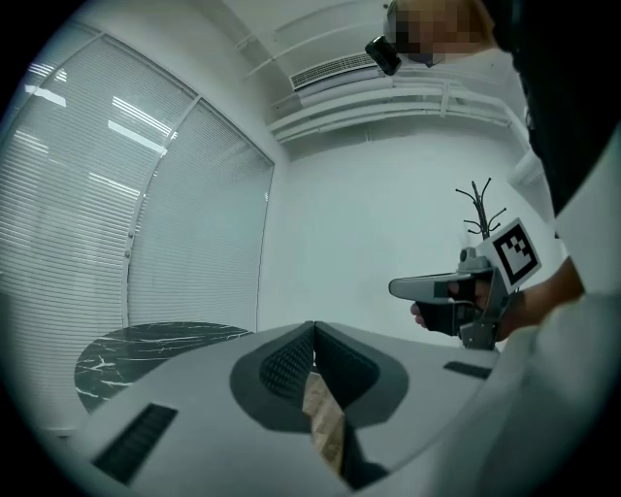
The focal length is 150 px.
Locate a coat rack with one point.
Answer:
[481, 210]

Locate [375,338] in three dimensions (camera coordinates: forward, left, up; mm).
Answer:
(76, -39, -55)

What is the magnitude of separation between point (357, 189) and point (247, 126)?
1.346 metres

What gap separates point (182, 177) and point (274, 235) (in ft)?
3.245

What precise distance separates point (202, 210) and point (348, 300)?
52.59 inches

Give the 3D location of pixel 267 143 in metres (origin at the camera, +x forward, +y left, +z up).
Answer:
(1.501, 0.521, 1.265)

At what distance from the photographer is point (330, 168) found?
154.9 cm

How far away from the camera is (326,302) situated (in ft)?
4.006

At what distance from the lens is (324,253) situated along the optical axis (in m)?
1.331

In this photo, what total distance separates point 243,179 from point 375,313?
65.03 inches

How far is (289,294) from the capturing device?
135.8 centimetres

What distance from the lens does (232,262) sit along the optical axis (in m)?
1.132

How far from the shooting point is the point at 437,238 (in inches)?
38.84

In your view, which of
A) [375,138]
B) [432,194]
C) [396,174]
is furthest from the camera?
[375,138]

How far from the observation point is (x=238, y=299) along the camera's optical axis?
1.155 m

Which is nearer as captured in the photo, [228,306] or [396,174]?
[228,306]

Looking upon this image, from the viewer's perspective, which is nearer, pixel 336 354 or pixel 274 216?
pixel 336 354

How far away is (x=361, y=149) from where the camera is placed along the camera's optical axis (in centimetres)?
145.4
